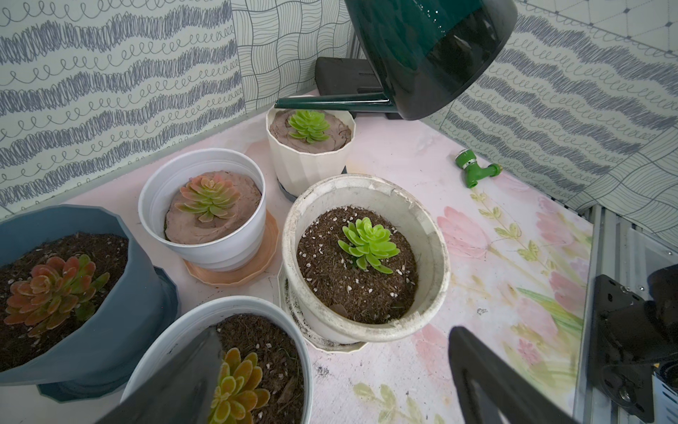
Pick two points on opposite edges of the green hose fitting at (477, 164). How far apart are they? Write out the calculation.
Real size ≈ 6.6 cm
Edge pixels: (470, 150), (484, 178)
Apparent size = √((484 - 470)² + (178 - 150)²) = 31 px
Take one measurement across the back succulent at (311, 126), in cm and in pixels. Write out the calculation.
Real size ≈ 5.9 cm
Edge pixels: (288, 124), (328, 129)
Apparent size = √((328 - 288)² + (129 - 124)²) = 40 px
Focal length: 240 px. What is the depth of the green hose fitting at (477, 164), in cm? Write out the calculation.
Depth = focal length · real size / apparent size = 240 · 6.6 / 31 = 51.1 cm
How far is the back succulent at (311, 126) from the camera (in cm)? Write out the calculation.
Depth = focal length · real size / apparent size = 240 · 5.9 / 40 = 35.4 cm
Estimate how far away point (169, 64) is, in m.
0.40
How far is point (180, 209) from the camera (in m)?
0.26
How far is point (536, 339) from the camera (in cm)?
34.9
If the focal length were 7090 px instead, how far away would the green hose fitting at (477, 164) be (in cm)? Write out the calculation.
Depth = focal length · real size / apparent size = 7090 · 6.6 / 31 = 1509.5 cm
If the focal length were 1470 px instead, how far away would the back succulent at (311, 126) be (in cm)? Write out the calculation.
Depth = focal length · real size / apparent size = 1470 · 5.9 / 40 = 216.8 cm
